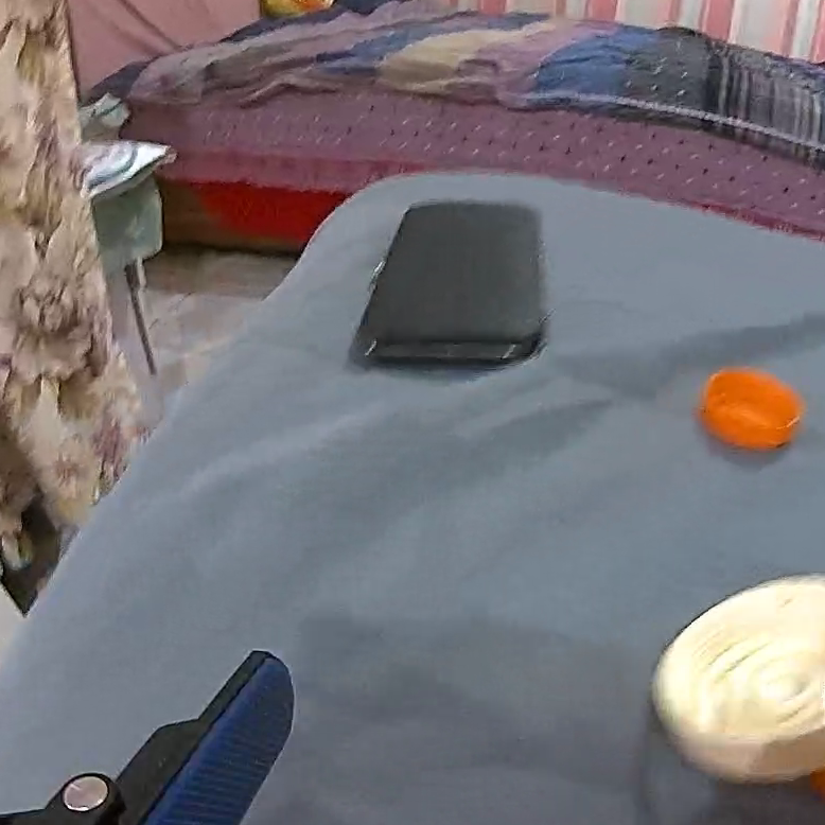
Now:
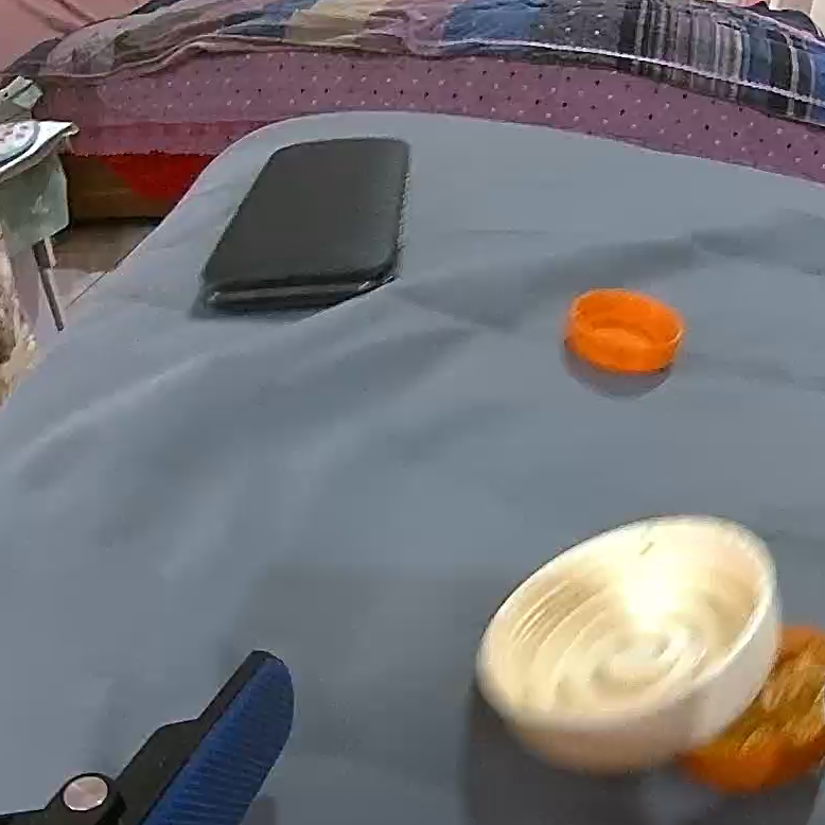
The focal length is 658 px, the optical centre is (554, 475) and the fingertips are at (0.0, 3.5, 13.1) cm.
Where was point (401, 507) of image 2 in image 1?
[570, 561]
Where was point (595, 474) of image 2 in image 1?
[732, 538]
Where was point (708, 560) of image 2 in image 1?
out of view
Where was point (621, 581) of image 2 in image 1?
[768, 630]
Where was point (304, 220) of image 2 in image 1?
[452, 282]
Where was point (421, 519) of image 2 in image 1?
[589, 572]
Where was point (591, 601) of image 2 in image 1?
[744, 645]
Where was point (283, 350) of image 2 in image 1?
[446, 409]
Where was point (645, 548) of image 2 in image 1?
[784, 603]
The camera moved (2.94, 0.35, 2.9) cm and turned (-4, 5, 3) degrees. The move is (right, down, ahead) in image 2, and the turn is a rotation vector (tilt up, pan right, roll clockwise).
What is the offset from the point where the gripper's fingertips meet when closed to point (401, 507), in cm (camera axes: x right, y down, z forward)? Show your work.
In image 1: (570, 561)
Lens distortion: small
Without the rotation = (570, 561) rotated by (4, -5, -3) degrees = (516, 515)
Parallax in x = 516 − 401 = 115 px
Pixels from centre = 516 − 554 = -38 px
Depth = (focal length × move right − pixels from centre × move ahead) / parallax = (658 × 2.94 − (-38) × 2.9) / 115 = (1934.52 − (-110.2)) / 115 = 2044.72 / 115 = 17.8 cm
Right of the camera = (x − centre x) × depth / focal length = (401 − 554) × 17.8 / 658 = -4.1 cm
Down from the camera = (y − centre y) × depth / focal length = (507 − 475) × 17.8 / 658 = 0.9 cm
From the fingertips = (right, down, depth) − fingertips = (-4.1, 0.9, 17.8) − (0.0, 3.5, 13.1) = (-4.1, -2.6, 4.7) cm
Is that point where the fingertips would close? no
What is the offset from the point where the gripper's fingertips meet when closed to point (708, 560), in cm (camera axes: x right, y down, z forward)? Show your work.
In image 1: out of view, so can't triangulate
Depth ≈ 13.6 cm
Right of the camera = (x − centre x) × depth / focal length = (708 − 554) × 13.6 / 658 = 3.2 cm
Down from the camera = (y − centre y) × depth / focal length = (560 − 475) × 13.6 / 658 = 1.8 cm
From the fingertips = (right, down, depth) − fingertips = (3.2, 1.8, 13.6) − (0.0, 3.5, 13.1) = (3.2, -1.7, 0.5) cm
Is that point where the fingertips would close? maybe
